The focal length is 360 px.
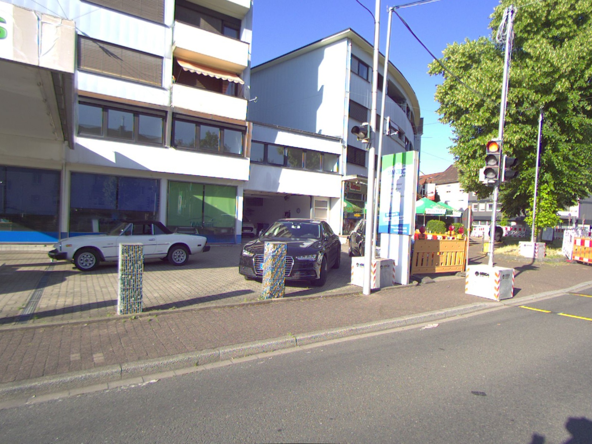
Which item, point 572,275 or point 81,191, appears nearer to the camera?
point 572,275

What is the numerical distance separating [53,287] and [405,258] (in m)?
7.33

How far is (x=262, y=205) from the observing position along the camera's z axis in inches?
1036

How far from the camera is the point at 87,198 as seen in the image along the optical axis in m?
15.0

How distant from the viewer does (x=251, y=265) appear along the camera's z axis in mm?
7392

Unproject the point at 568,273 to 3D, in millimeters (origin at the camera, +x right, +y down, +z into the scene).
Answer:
(8514, 1563, 11230)

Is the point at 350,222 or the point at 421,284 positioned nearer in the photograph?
the point at 421,284

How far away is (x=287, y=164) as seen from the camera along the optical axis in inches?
782

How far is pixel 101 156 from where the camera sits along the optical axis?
47.6ft

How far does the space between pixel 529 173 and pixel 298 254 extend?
47.1ft

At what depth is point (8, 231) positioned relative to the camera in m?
13.7

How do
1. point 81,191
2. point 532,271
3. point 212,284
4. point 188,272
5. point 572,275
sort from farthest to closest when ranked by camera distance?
point 81,191 > point 532,271 > point 572,275 > point 188,272 > point 212,284

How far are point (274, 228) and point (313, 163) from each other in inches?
528

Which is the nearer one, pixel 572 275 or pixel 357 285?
pixel 357 285

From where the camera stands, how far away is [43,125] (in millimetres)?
11773

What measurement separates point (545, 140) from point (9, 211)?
21.8 metres

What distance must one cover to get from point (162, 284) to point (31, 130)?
9.15 meters

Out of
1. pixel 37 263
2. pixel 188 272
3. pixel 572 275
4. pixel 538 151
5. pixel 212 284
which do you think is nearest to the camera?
pixel 212 284

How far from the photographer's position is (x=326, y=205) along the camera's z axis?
21.9 metres

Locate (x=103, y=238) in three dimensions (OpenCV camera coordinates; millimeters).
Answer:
(-4977, 415, 9530)

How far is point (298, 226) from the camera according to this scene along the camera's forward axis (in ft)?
37.1

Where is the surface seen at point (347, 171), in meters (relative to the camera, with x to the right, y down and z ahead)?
(3.12, -2.96, 22.09)

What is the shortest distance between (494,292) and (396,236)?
2376 millimetres
